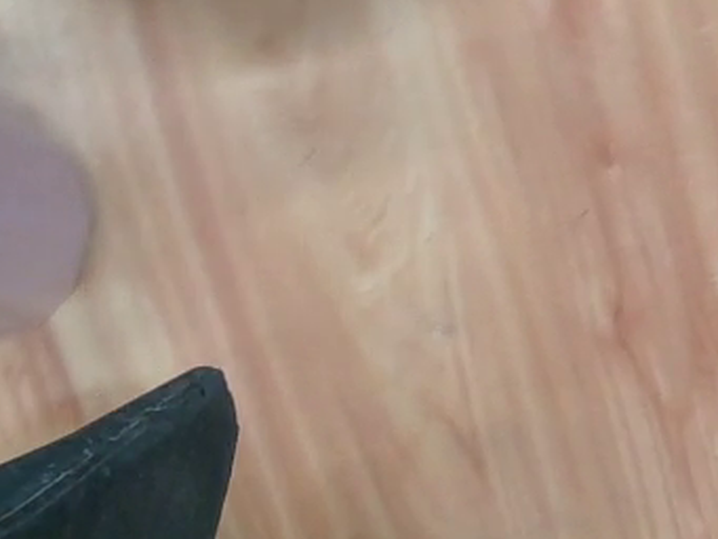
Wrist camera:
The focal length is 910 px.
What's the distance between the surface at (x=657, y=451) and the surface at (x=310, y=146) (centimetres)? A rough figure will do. about 16 centimeters
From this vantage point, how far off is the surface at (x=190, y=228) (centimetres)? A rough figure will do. about 30 centimeters
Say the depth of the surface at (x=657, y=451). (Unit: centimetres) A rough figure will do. about 31 centimeters
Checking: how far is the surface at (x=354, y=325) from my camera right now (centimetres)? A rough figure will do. about 30 centimeters
